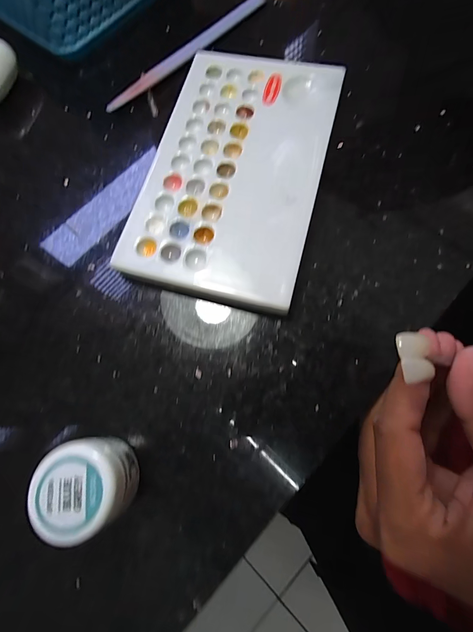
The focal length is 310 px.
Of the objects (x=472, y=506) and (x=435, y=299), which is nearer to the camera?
(x=472, y=506)

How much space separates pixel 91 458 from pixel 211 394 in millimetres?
55

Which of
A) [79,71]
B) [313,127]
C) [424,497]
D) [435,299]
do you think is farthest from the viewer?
[79,71]

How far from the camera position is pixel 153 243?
160 millimetres

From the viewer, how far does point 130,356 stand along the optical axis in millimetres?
156

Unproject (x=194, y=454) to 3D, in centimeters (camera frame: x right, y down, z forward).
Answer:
(-1.9, 6.2, 13.9)

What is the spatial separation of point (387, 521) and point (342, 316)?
0.284 ft

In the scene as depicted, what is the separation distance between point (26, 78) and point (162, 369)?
0.237 m

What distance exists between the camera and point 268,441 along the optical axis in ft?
0.455

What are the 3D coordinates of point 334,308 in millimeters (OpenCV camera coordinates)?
(49, -4, 154)

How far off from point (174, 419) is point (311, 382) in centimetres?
6.6

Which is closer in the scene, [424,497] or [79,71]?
[424,497]

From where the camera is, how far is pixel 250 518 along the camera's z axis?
0.130 metres

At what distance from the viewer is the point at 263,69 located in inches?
7.47

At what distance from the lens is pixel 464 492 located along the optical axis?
12.7 centimetres

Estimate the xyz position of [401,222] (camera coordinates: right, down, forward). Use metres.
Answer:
(0.088, -0.049, 0.165)

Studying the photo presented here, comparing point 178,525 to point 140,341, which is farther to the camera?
point 140,341

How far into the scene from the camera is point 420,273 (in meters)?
0.157

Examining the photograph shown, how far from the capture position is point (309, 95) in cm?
17.9

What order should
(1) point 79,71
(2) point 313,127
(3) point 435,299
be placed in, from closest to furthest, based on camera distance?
(3) point 435,299 → (2) point 313,127 → (1) point 79,71

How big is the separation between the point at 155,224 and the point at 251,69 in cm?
11.7

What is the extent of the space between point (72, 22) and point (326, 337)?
256 millimetres

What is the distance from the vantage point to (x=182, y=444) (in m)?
0.141
